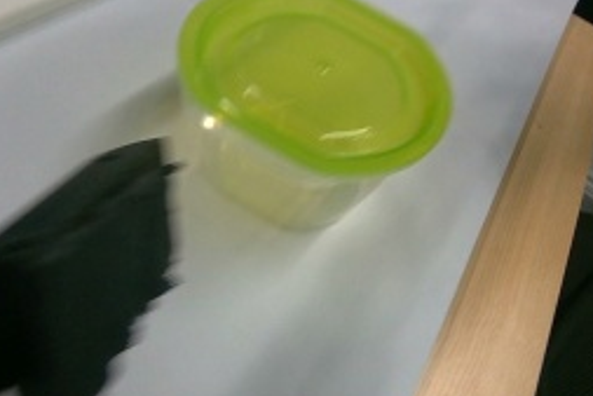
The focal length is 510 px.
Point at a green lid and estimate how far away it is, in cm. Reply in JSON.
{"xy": [303, 69], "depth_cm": 19.1}
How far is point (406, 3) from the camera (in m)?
0.366
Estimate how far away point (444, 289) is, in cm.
21.6
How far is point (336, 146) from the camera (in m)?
0.170
